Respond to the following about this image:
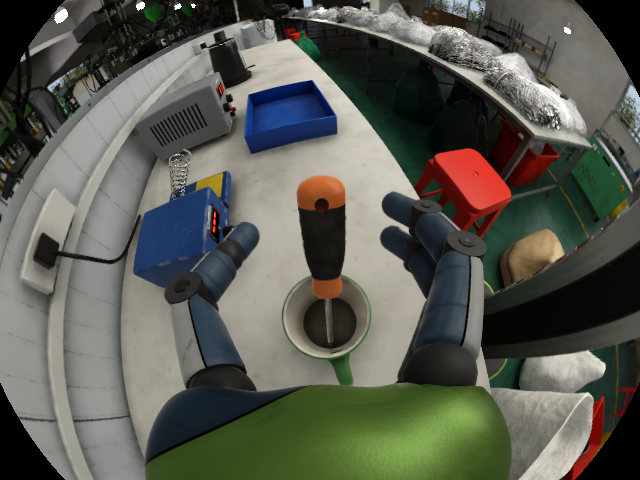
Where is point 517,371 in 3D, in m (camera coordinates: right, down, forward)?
(1.161, 0.773, 0.668)

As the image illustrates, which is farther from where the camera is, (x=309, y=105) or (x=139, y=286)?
(x=309, y=105)

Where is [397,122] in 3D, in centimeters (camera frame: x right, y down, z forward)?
(71.9, -109.0, 165.9)

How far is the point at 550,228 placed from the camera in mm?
1033

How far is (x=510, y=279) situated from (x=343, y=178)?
3.871ft

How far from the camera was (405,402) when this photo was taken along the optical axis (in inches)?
1.08

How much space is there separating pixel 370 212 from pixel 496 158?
1.890 metres

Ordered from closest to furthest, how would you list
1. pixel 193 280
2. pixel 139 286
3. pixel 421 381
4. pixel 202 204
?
1. pixel 421 381
2. pixel 193 280
3. pixel 202 204
4. pixel 139 286

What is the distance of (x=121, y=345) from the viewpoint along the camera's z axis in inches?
9.77

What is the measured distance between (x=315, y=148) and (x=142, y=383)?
22.82 inches

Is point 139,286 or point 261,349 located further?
point 139,286

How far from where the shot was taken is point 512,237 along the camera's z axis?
105.2 centimetres

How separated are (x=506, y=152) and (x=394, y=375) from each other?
1.954 metres

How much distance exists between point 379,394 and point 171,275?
12.59 inches

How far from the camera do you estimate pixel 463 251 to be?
6.2 cm

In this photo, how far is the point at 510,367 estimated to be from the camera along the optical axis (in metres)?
0.695

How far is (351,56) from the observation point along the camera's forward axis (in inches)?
112.52

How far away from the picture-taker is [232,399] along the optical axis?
0.033m

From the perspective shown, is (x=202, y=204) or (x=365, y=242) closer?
(x=202, y=204)

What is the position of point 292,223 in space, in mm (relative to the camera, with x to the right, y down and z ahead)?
(-44, -26, 335)

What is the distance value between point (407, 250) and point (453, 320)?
71 millimetres

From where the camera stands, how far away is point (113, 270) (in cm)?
30.0

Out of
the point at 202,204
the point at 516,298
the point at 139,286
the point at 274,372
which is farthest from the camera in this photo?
the point at 516,298
